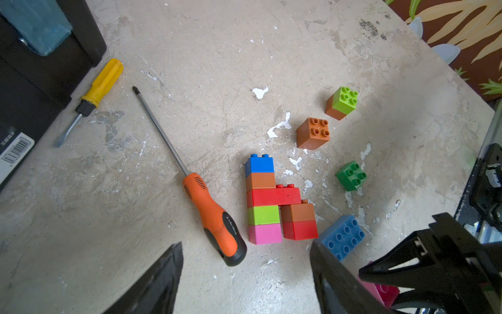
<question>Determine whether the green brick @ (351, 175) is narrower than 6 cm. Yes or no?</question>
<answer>yes</answer>
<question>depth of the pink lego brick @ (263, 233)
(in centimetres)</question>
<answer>20</answer>
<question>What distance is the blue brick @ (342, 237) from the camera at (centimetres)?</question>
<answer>23</answer>
